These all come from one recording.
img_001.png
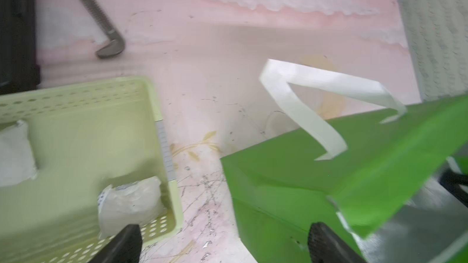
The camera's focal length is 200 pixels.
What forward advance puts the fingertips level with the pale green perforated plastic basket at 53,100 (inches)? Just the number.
8.1
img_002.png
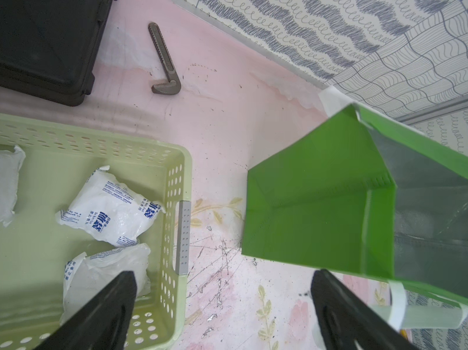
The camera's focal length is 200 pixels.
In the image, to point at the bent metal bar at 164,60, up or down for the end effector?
up
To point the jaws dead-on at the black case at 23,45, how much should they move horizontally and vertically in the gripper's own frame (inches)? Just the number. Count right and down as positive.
[-8.5, -4.2]
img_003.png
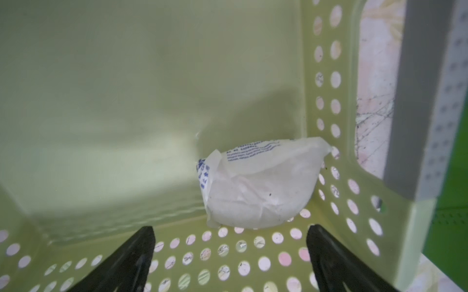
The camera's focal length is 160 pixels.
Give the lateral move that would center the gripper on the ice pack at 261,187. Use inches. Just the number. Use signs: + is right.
0.8
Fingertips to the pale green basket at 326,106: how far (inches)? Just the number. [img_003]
3.9
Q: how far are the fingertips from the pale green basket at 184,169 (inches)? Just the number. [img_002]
7.0
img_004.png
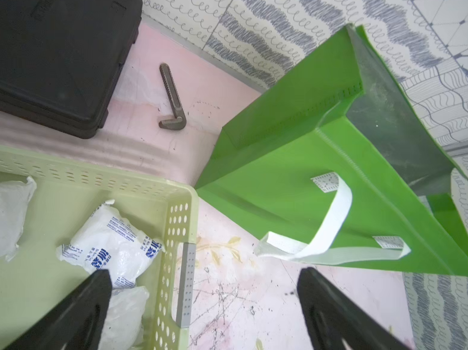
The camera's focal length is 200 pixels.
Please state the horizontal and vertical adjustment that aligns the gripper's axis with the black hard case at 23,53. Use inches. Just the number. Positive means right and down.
[-8.0, -3.6]
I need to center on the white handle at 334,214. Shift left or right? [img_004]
right
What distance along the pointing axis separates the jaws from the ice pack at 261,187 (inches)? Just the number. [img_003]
1.1
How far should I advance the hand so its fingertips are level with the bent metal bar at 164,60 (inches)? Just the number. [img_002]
12.8
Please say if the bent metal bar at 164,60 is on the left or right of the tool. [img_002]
left
